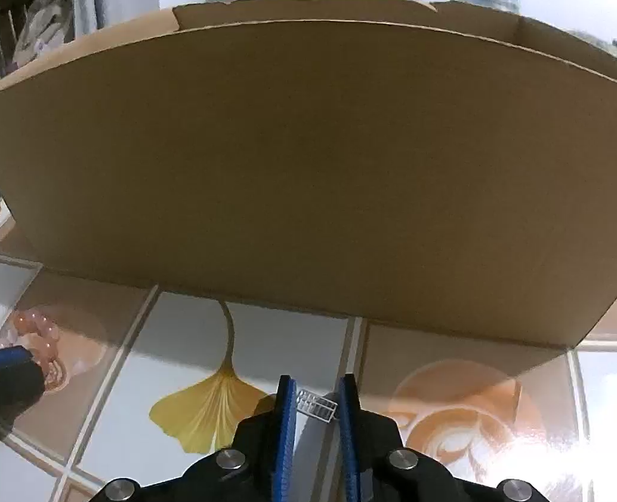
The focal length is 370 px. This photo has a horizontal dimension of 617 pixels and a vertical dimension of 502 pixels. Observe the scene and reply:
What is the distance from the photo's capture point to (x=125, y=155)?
4.73 inches

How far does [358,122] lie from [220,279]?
0.314 feet

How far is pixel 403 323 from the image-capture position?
155 mm

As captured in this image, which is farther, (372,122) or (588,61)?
(588,61)

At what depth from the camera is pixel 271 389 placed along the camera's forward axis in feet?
0.446

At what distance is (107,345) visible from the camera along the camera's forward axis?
151mm

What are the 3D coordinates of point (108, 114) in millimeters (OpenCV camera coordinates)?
(-69, -49, 108)

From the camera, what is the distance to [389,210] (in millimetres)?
115

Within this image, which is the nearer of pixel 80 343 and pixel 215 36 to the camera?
pixel 215 36

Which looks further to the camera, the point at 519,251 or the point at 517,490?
the point at 519,251

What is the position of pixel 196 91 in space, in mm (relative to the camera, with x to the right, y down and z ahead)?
(-33, -48, 98)

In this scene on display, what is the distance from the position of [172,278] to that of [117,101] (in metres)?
0.091

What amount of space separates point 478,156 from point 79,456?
0.180m

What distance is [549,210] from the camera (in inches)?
3.84

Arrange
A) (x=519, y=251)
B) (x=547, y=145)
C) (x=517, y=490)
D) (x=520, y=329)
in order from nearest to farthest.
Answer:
(x=517, y=490) < (x=547, y=145) < (x=519, y=251) < (x=520, y=329)

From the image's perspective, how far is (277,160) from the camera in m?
0.111

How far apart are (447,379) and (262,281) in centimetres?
8.8

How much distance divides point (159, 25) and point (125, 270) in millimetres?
217

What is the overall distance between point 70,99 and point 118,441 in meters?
0.132

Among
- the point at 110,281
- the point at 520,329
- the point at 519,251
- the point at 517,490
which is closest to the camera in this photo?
the point at 517,490

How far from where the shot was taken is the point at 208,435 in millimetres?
122

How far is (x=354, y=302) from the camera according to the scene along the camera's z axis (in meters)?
0.151

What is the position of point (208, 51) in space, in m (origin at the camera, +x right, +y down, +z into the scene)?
(-0.028, -0.056, 0.089)
